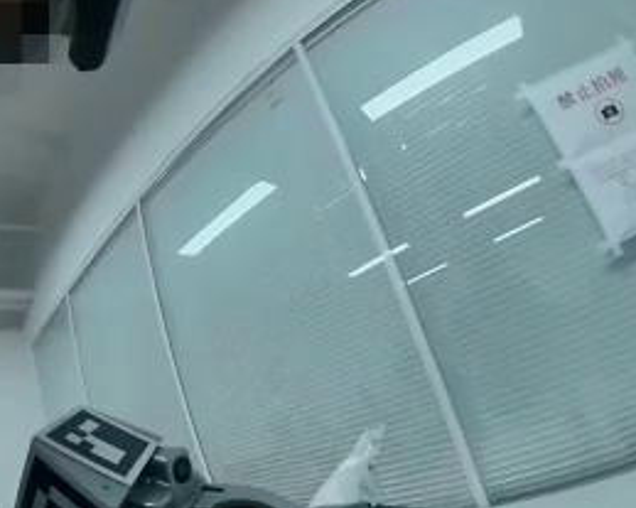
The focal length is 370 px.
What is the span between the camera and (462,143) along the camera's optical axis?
957mm

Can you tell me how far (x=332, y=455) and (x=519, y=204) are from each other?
919mm

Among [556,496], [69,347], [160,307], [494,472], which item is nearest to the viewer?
[556,496]

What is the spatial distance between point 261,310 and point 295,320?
0.16m

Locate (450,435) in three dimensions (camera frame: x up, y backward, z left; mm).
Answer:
(-477, -858, -347)

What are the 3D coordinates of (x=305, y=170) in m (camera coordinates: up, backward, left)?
(0.278, -1.247, 0.043)

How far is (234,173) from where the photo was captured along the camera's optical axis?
1.45 m

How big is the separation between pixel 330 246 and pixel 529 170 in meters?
0.61

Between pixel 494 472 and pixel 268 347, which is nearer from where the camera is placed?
pixel 494 472

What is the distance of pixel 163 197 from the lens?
1.73m

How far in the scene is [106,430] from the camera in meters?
0.21

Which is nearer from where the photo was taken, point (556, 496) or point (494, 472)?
point (556, 496)

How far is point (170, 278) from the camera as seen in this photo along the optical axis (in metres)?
1.62

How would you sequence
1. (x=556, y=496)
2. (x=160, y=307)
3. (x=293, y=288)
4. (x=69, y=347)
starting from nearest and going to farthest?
(x=556, y=496) < (x=293, y=288) < (x=160, y=307) < (x=69, y=347)

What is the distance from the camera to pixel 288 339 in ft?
3.95

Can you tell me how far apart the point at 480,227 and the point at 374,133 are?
0.44 m

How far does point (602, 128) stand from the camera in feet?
2.43

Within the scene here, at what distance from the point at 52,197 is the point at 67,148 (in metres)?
0.40

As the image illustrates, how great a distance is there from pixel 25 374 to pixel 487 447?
3643mm

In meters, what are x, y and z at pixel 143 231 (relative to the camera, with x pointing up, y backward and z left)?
(0.123, -1.784, 0.852)

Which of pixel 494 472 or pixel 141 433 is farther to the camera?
pixel 494 472

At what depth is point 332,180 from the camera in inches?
46.45

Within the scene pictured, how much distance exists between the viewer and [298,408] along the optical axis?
3.772ft
